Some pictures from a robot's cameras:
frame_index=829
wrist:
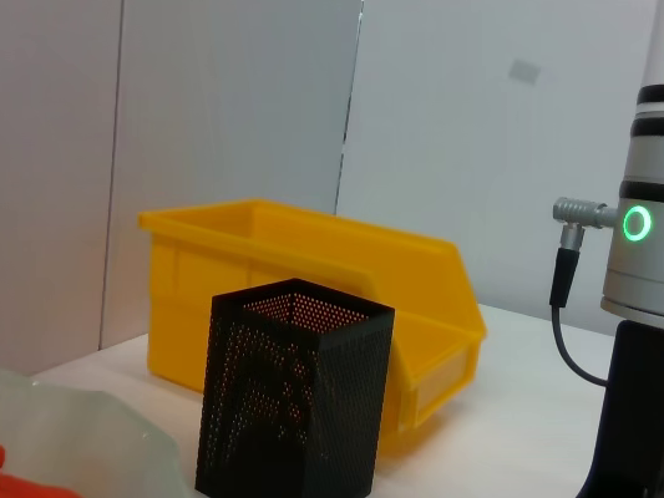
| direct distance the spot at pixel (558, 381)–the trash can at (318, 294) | 29.9 cm. |
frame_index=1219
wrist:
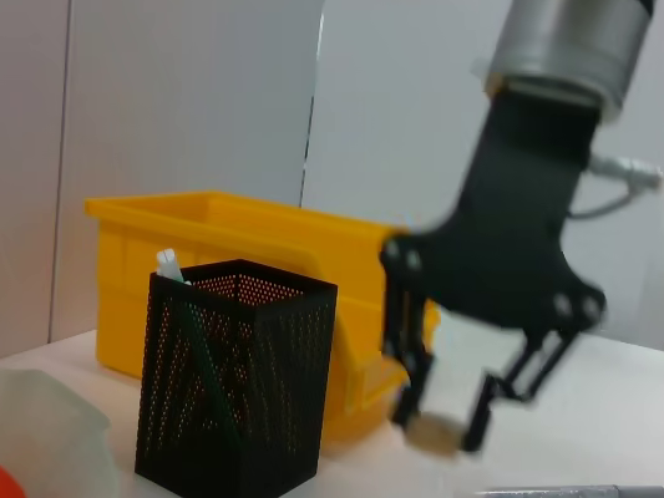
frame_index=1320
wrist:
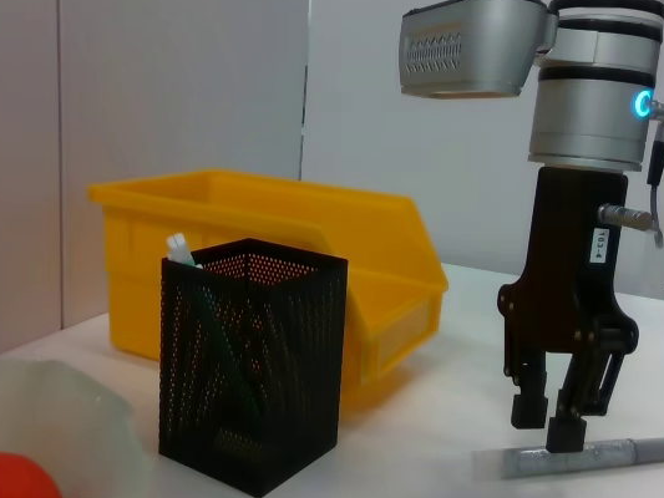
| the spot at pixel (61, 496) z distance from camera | 32.8 cm. |
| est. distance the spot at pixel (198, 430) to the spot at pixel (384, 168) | 53.8 cm. |
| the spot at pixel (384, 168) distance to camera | 88.0 cm. |
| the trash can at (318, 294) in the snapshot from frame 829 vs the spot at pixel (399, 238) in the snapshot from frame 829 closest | The trash can at (318, 294) in the snapshot from frame 829. |
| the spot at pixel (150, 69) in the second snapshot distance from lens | 61.9 cm. |
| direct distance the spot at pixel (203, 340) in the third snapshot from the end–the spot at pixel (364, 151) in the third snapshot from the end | 43.8 cm. |
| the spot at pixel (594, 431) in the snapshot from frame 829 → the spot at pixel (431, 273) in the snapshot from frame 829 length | 16.3 cm. |
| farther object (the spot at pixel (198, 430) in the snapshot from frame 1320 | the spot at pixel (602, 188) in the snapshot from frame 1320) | The spot at pixel (198, 430) in the snapshot from frame 1320. |
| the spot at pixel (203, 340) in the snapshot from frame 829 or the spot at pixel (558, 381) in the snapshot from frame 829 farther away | The spot at pixel (558, 381) in the snapshot from frame 829. |
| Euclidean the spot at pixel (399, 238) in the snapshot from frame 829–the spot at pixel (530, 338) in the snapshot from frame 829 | 25.6 cm. |
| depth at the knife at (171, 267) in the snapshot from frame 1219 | 38.4 cm. |
